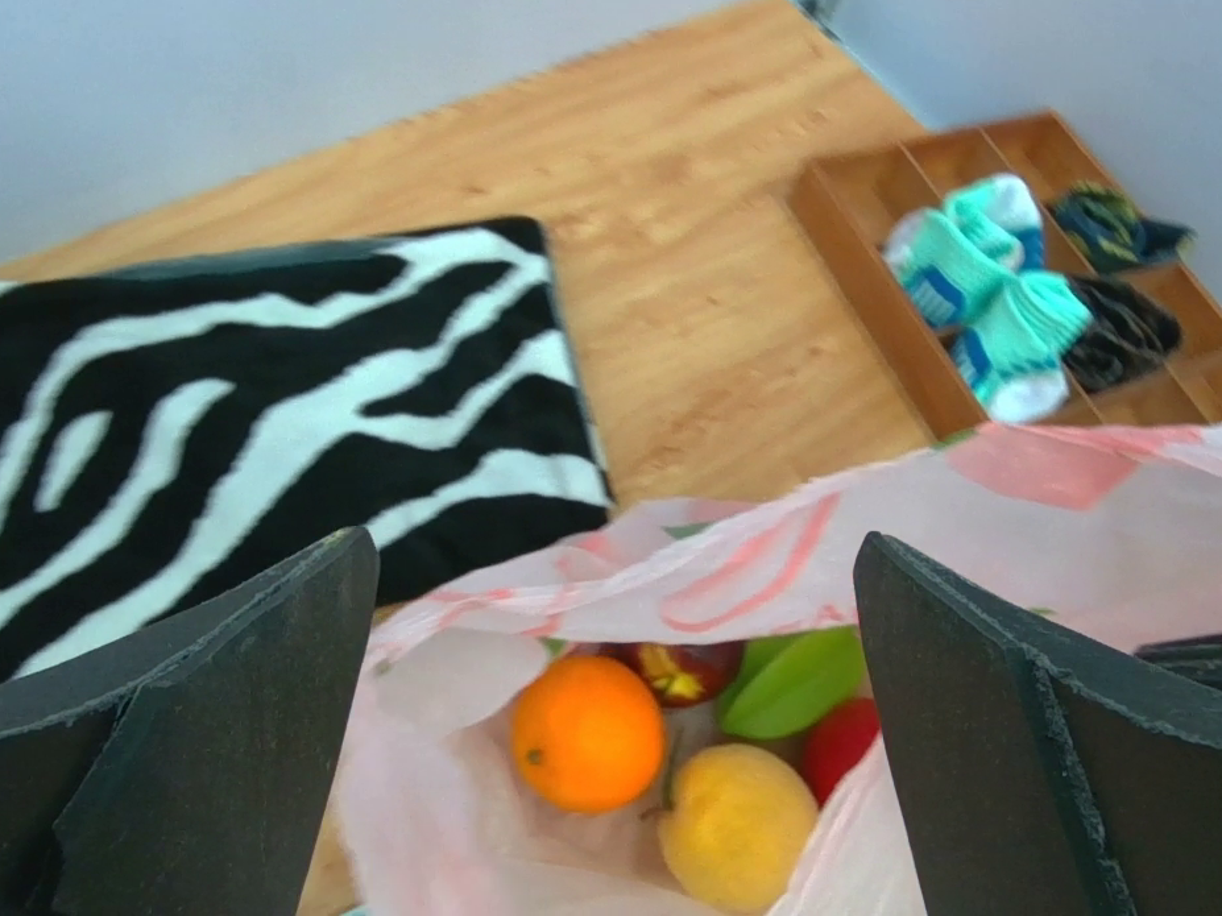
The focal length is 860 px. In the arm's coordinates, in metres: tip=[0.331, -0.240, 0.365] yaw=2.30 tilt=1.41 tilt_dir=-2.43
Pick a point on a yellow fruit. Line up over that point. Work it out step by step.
Yellow fruit: pixel (734, 828)
Going straight down, the gripper lands at: (516, 811)
Gap right in the picture ≈ 0.099 m
Gap up in the picture ≈ -0.008 m
Picture right, in the arm's axes = (cos(yaw), sin(yaw)) = (cos(2.30), sin(2.30)) = (-0.666, 0.746)
Picture up, in the arm's axes = (-sin(yaw), cos(yaw)) = (-0.746, -0.666)
Move = gap right × picture right + gap up × picture up = 0.099 × (-0.666, 0.746) + (-0.008) × (-0.746, -0.666) = (-0.060, 0.079) m
Target = tip + move = (0.331, -0.240) + (-0.060, 0.079) = (0.271, -0.161) m
Distance to move = √((-0.060)² + 0.079²) = 0.099 m
Lined up before moving (within 0.02 m)? 0.099 ≥ 0.02, so no
